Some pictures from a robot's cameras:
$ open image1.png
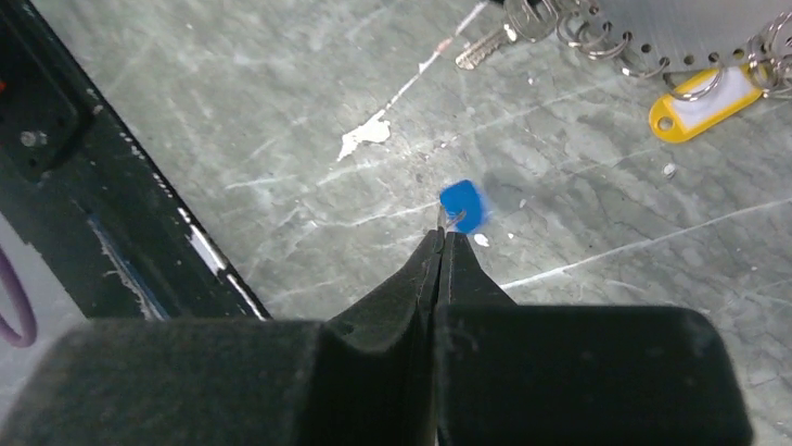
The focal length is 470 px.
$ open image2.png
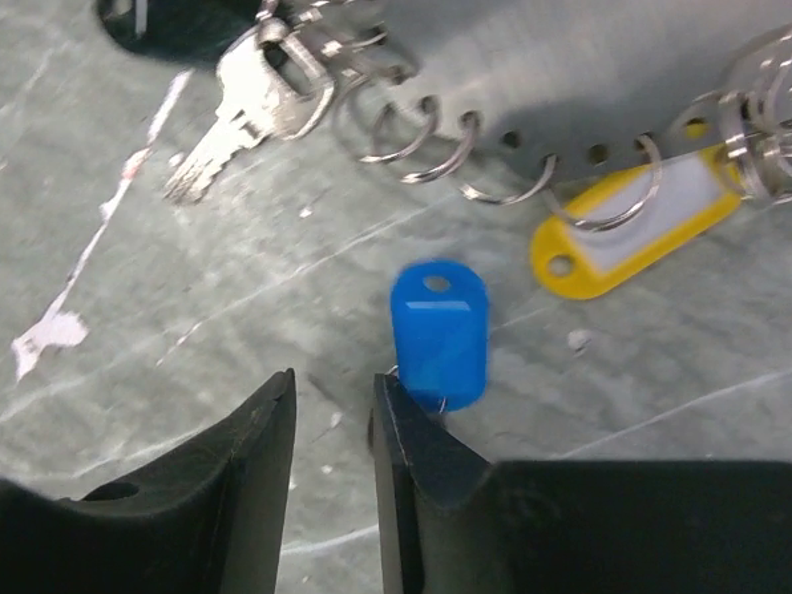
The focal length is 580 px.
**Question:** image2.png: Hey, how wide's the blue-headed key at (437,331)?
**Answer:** I'd estimate 2.2 cm.

